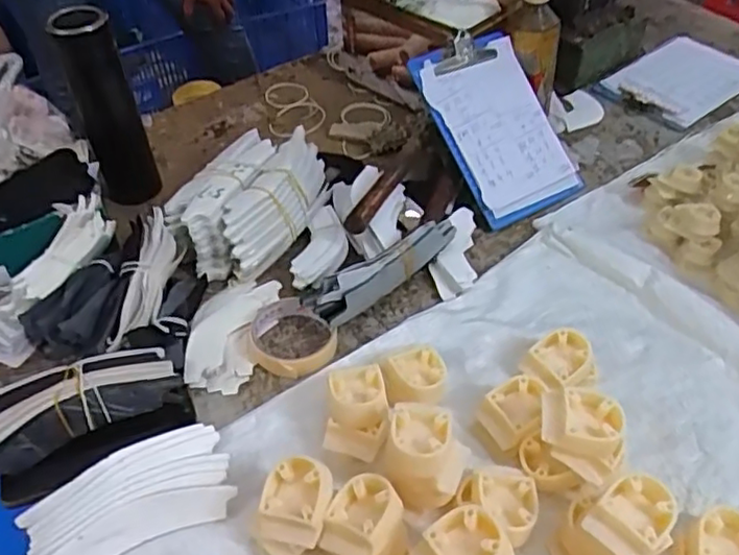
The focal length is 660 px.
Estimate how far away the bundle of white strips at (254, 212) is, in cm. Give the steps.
Edges: (193, 246), (324, 167)
Physical size: about 17.6 cm
Size in the image = sqrt((324 - 193)^2 + (246 - 167)^2) = 153 px
Distance from the camera = focal length * physical size / size in the image = 660 * 17.6 / 153 = 75.9 cm
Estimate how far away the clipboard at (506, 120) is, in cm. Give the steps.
Edges: (441, 50), (525, 216)
Physical size: about 22.4 cm
Size in the image = sqrt((525 - 441)^2 + (216 - 50)^2) = 186 px
Distance from the camera = focal length * physical size / size in the image = 660 * 22.4 / 186 = 79.5 cm
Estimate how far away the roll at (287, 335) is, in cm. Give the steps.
Edges: (246, 339), (337, 339)
Physical size: about 8.9 cm
Size in the image = 337 - 246 = 91 px
Distance from the camera = focal length * physical size / size in the image = 660 * 8.9 / 91 = 64.5 cm
